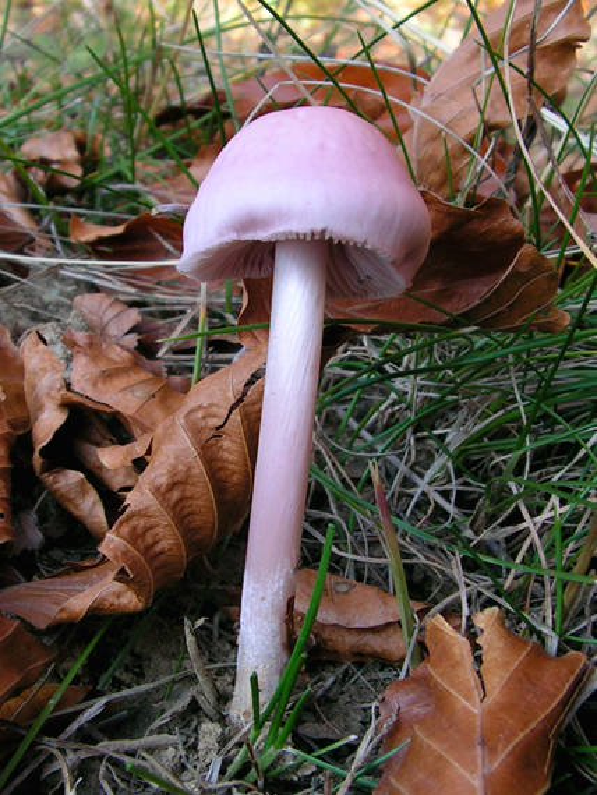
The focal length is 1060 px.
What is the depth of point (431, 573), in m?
0.195
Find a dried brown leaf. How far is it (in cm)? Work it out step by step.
Pixel: (479, 714)
Edges: (375, 790), (579, 653)
Size in the image = √((579 − 375)² + (790 − 653)²) = 246 px
Actual size ≈ 3.6 cm
Distance from the camera = focal length × actual size ÷ size in the image = 1060 × 3.6 ÷ 246 = 15.5 cm
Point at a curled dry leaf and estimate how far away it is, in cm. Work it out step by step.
Pixel: (456, 278)
Edges: (244, 306), (551, 267)
Size in the image = √((551 − 244)² + (306 − 267)²) = 309 px
Actual size ≈ 5.8 cm
Distance from the camera = focal length × actual size ÷ size in the image = 1060 × 5.8 ÷ 309 = 19.9 cm
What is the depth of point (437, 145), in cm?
23.3
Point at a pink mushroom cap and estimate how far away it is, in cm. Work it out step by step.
Pixel: (310, 202)
Edges: (195, 197), (427, 214)
Size in the image = √((427 − 195)² + (214 − 197)²) = 233 px
Actual size ≈ 3.4 cm
Distance from the camera = focal length × actual size ÷ size in the image = 1060 × 3.4 ÷ 233 = 15.5 cm
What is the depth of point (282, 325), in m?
0.171
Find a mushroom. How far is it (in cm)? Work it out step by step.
Pixel: (313, 254)
Edges: (246, 718), (321, 108)
Size in the image = √((321 − 246)² + (718 − 108)²) = 615 px
Actual size ≈ 9.5 cm
Distance from the camera = focal length × actual size ÷ size in the image = 1060 × 9.5 ÷ 615 = 16.4 cm
